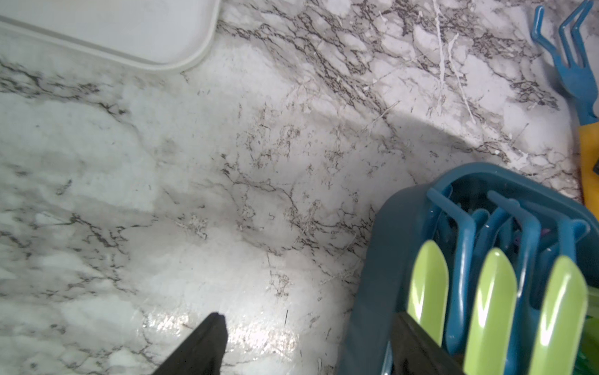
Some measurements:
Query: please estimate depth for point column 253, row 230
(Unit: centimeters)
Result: In camera coordinates, point column 253, row 230 has a depth of 16.3 centimeters.
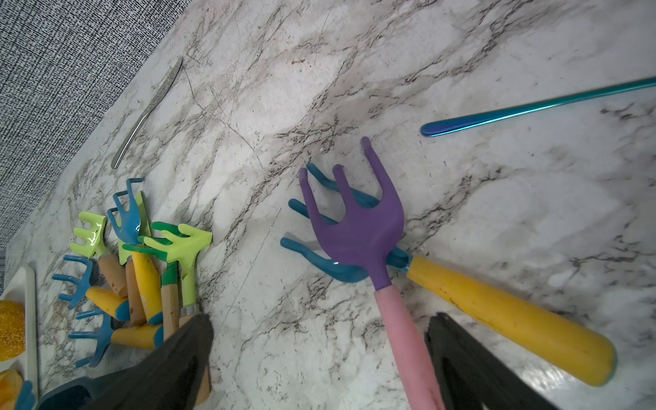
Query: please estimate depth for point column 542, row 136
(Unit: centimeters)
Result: In camera coordinates, point column 542, row 136 has a depth of 16.1 centimeters.
